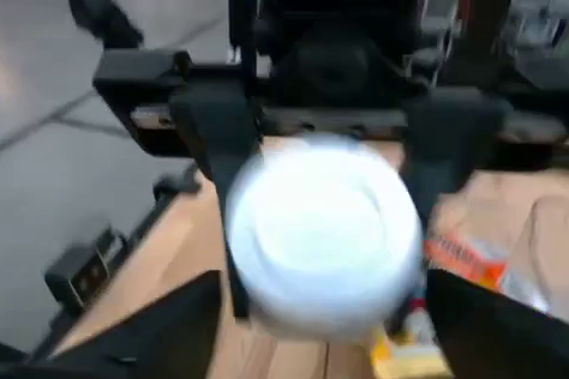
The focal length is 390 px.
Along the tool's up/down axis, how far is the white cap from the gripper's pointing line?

2.0 centimeters up

